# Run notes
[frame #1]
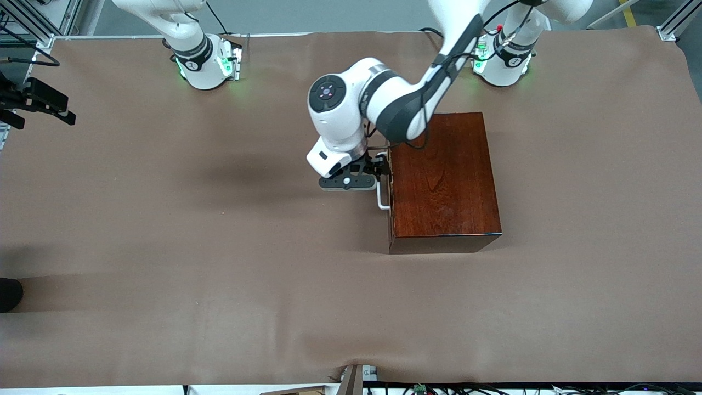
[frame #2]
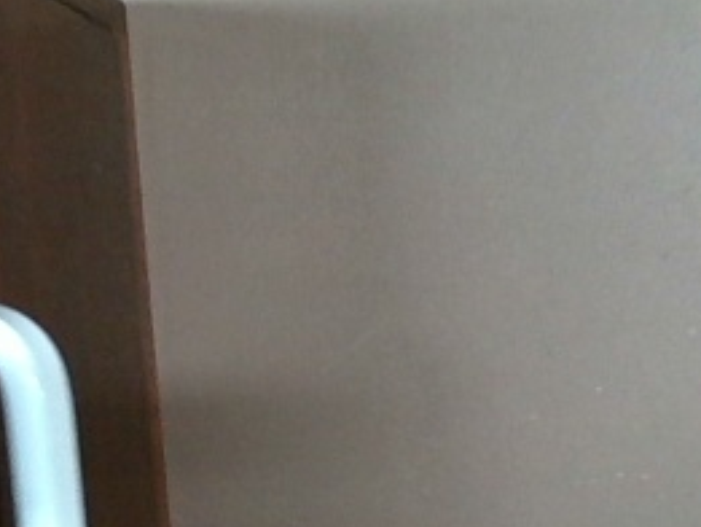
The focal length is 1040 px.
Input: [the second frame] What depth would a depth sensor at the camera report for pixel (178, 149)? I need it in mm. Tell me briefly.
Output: Around 343 mm.
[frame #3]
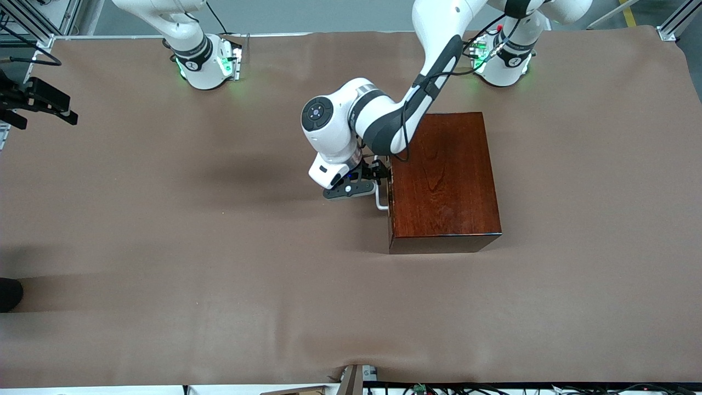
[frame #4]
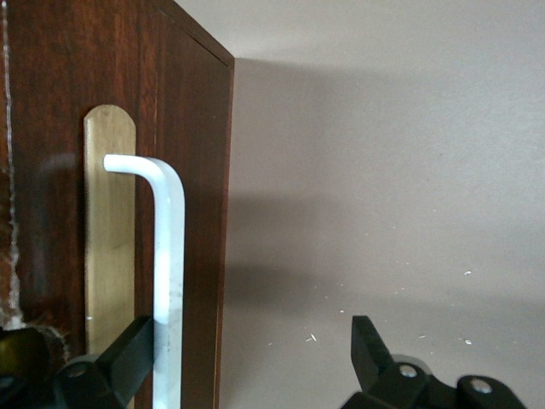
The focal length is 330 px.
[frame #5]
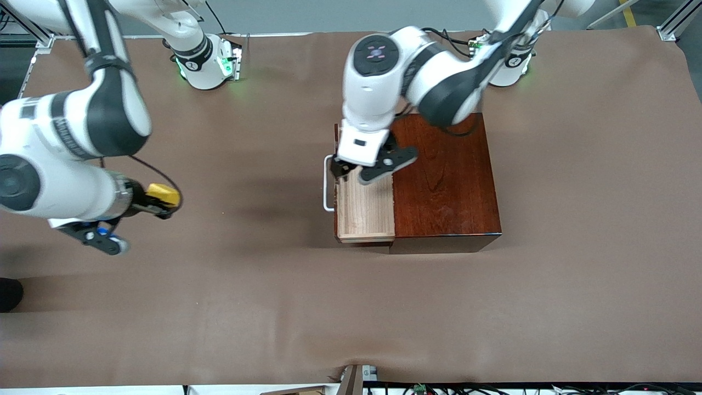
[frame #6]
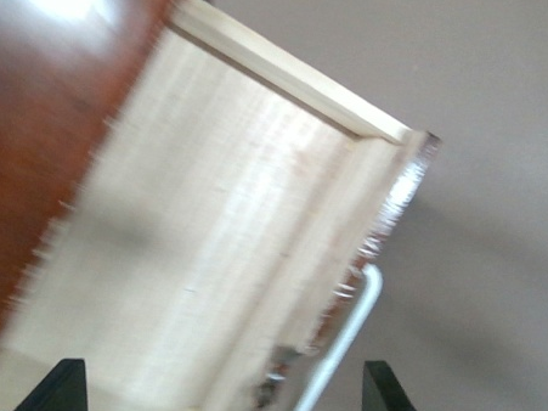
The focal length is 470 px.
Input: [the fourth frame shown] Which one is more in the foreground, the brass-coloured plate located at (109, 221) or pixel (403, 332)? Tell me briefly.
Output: Should be the brass-coloured plate located at (109, 221).
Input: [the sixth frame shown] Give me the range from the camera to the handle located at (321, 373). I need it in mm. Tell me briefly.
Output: 294 mm or so.
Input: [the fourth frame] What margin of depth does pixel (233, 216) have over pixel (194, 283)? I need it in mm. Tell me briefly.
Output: 51 mm farther.
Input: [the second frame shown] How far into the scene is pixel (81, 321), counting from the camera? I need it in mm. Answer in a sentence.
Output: Pixel (81, 321) sits about 291 mm away.
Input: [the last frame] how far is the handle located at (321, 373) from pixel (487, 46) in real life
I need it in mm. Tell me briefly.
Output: Roughly 336 mm in a straight line.
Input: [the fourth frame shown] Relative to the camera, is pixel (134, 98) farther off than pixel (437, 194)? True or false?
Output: false
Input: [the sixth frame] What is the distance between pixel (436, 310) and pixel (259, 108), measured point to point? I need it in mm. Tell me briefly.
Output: Estimated: 287 mm.
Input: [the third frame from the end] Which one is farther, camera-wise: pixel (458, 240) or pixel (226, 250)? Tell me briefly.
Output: Probably pixel (226, 250).
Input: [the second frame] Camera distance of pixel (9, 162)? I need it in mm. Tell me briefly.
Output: About 255 mm from the camera.
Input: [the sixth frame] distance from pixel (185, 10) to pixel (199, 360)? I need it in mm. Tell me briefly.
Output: 221 mm
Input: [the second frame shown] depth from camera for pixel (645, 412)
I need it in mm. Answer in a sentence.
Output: It's roughly 318 mm from the lens.
